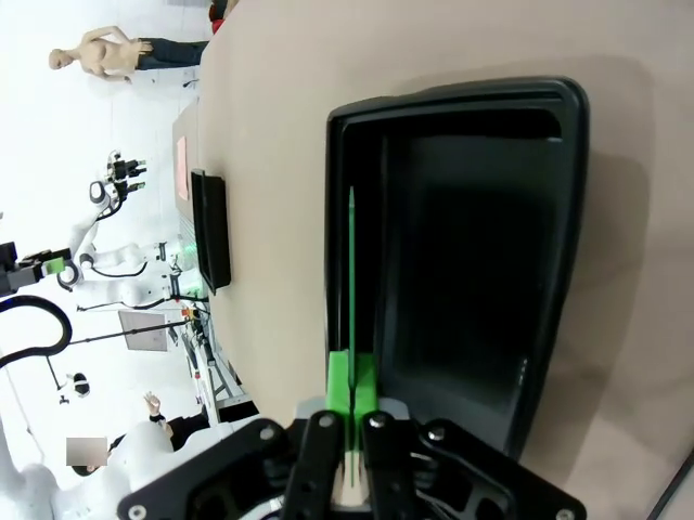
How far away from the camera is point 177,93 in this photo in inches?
107.76

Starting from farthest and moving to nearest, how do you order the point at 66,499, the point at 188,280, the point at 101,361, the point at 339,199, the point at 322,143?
the point at 101,361 → the point at 188,280 → the point at 66,499 → the point at 322,143 → the point at 339,199

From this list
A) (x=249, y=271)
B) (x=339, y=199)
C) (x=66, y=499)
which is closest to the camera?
(x=339, y=199)

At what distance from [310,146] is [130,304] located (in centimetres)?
163.1

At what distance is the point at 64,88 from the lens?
218.1 cm

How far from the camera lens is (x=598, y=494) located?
112 mm

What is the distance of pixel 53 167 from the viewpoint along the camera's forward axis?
2.307 m

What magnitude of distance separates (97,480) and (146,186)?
2.700 m

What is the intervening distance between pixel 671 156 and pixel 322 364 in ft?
0.957

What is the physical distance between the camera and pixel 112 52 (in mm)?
2028

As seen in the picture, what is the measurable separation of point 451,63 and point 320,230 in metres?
0.166

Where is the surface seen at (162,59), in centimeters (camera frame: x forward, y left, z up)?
(219.7, 128.3, 147.1)

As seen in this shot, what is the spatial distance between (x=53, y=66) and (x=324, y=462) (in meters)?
3.157

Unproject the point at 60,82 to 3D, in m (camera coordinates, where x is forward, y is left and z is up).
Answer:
(2.147, 2.217, 1.455)

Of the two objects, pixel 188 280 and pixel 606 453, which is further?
pixel 188 280

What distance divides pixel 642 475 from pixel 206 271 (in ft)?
2.186

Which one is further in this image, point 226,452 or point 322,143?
point 322,143

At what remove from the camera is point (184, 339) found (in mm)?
2374

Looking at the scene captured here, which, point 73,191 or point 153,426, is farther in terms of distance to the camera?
point 73,191

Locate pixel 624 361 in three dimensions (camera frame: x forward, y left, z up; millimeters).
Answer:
(106, -94, -31)

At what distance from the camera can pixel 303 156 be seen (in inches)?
11.82

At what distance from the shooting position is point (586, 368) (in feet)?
0.392

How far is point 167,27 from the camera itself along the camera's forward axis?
8.215ft
